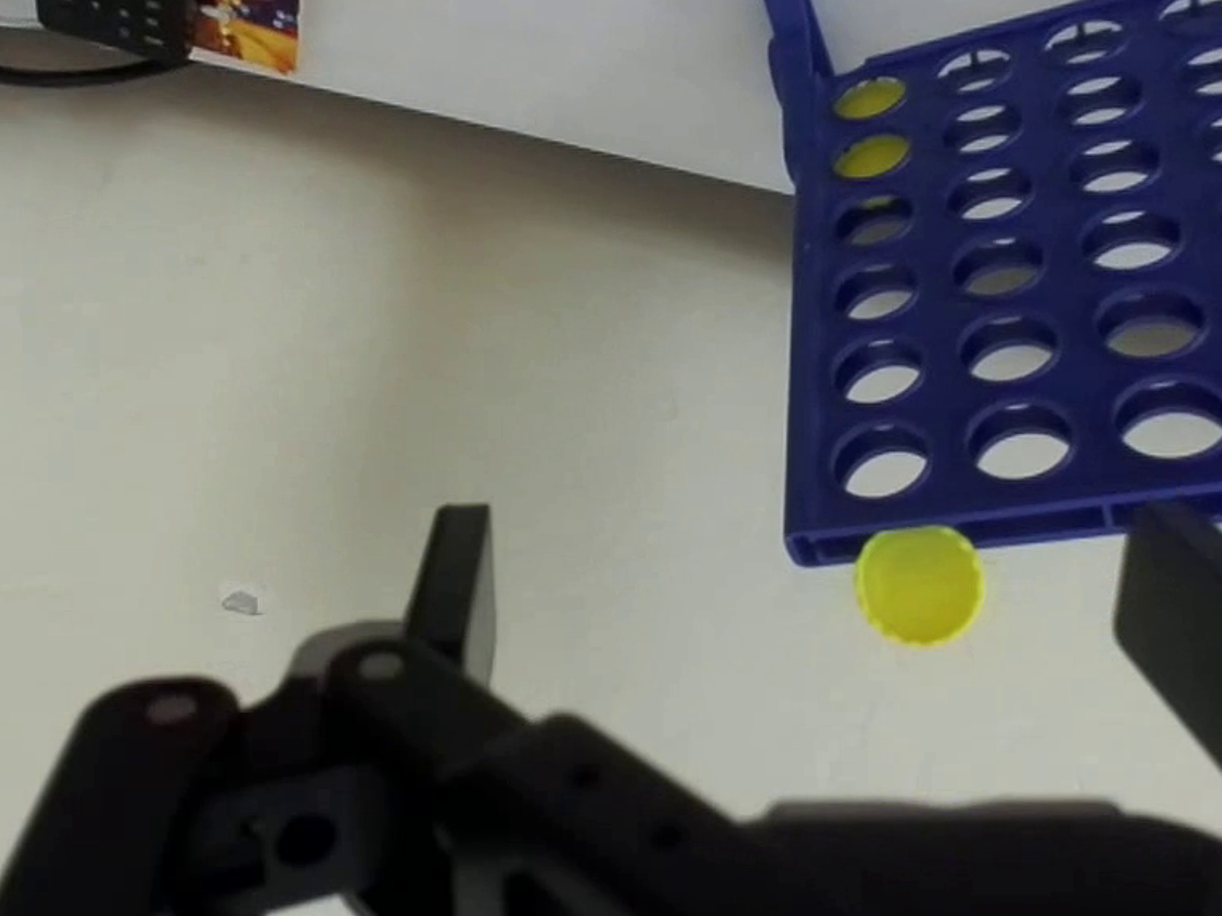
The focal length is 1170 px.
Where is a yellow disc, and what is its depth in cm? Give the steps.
Position in the image: (921, 590)
Endpoints: (854, 587), (984, 587)
Size in pixels = 984 - 854 = 130 px
Physical size ≈ 3.1 cm
Depth = focal length × physical size / size in pixels = 1170 × 3.1 / 130 = 27.9 cm
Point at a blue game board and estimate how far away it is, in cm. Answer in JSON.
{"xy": [1203, 236], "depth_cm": 30.7}
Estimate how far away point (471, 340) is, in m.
0.51
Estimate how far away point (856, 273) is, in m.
0.35
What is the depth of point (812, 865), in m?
0.08
